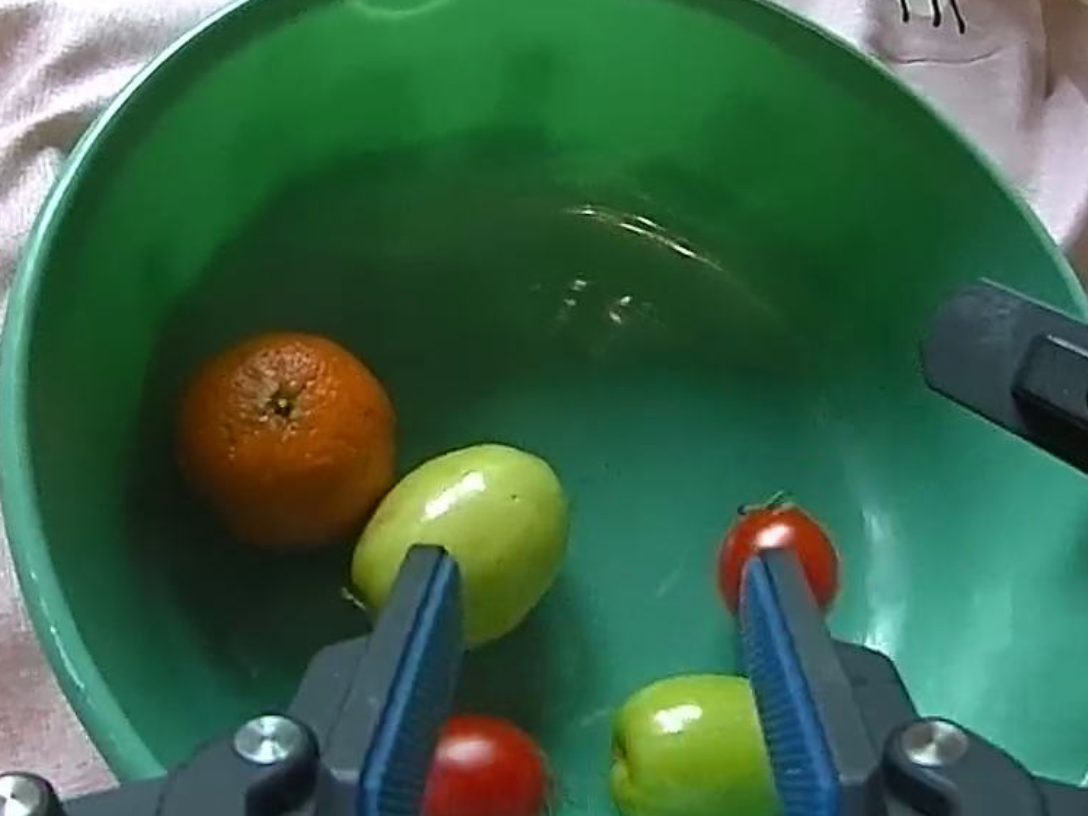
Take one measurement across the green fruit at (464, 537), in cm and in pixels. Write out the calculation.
Actual span ≈ 3.6 cm
Edges: (377, 510), (559, 568)
Apparent span = √((559 − 377)² + (568 − 510)²) = 191 px
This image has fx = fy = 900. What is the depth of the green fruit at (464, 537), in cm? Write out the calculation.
Distance = focal length × actual span / apparent span = 900 × 3.6 / 191 = 17.0 cm
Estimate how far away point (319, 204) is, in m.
0.19
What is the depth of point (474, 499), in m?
0.16
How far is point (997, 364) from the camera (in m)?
0.12
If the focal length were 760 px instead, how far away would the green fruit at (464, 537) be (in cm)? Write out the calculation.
Distance = focal length × actual span / apparent span = 760 × 3.6 / 191 = 14.3 cm
